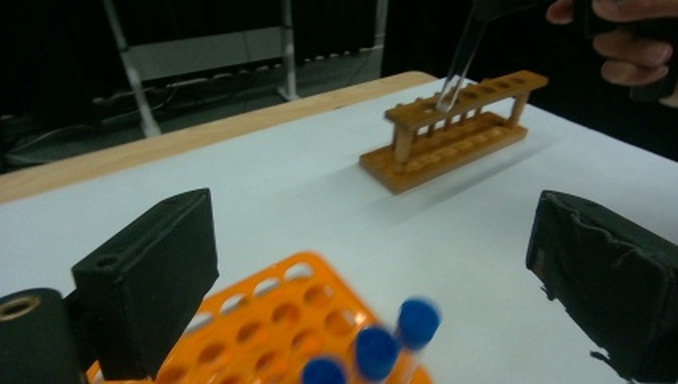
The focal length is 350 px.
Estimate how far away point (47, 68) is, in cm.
135.4
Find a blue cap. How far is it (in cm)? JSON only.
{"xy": [419, 317], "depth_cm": 13.8}
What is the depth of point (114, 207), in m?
0.349
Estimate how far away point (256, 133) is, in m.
0.470
